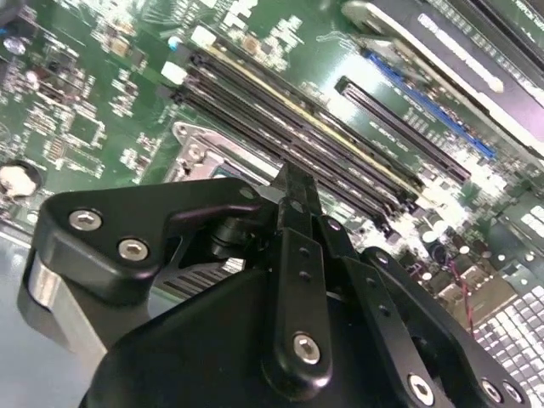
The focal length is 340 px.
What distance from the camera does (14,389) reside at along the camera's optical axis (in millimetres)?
248

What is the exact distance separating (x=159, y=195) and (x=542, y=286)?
216 millimetres

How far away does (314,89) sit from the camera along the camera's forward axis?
0.176 m

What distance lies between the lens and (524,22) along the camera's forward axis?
0.161m

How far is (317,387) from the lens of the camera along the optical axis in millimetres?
59

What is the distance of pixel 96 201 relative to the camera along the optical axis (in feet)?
0.254

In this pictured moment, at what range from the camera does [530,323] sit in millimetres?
201

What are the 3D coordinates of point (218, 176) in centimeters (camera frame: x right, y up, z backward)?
(-3.0, 1.5, -19.2)

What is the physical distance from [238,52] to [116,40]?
0.197 feet

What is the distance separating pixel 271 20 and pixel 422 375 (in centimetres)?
15.6

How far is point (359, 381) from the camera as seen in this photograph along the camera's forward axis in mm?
70

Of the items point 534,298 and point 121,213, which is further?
point 534,298

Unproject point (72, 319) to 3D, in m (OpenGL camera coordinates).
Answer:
(-0.040, -0.024, -0.068)

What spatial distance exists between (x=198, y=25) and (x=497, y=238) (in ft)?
0.720

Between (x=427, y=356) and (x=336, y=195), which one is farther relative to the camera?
(x=336, y=195)

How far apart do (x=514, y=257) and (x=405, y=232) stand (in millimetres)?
74

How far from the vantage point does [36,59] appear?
16.8 centimetres

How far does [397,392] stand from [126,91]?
0.583ft

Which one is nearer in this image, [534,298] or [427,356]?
[427,356]

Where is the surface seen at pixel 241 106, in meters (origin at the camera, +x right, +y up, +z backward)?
(-0.015, 0.050, -0.177)

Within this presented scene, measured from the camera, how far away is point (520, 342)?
0.213 metres

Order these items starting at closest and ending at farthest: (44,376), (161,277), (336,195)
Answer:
(161,277)
(336,195)
(44,376)

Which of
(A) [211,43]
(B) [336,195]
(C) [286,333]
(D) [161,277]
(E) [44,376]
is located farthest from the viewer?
(E) [44,376]
